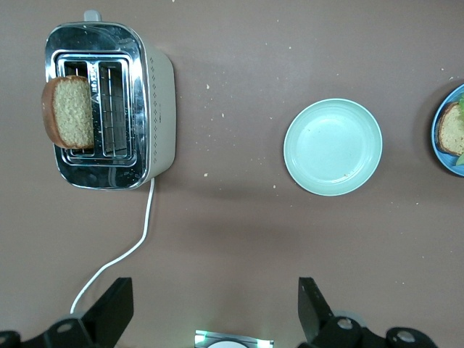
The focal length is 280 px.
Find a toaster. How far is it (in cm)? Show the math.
Pixel: (129, 74)
Edge pixels: (105, 22), (119, 189)
Apparent size = √((119 − 105)² + (189 − 22)²) = 168 px
Real size ≈ 24.5 cm
Depth = focal length × real size ÷ apparent size = 280 × 24.5 ÷ 168 = 40.8 cm
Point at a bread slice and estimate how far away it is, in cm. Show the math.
Pixel: (67, 109)
Edge pixels: (65, 78), (69, 148)
Apparent size = √((69 − 65)² + (148 − 78)²) = 70 px
Real size ≈ 9.8 cm
Depth = focal length × real size ÷ apparent size = 280 × 9.8 ÷ 70 = 39.2 cm
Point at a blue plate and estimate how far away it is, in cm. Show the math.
Pixel: (332, 144)
Edge pixels: (283, 147), (381, 147)
Apparent size = 381 − 283 = 98 px
Real size ≈ 19.8 cm
Depth = focal length × real size ÷ apparent size = 280 × 19.8 ÷ 98 = 56.6 cm
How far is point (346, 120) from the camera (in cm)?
57.3
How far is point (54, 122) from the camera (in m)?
0.379
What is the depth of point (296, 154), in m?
0.591
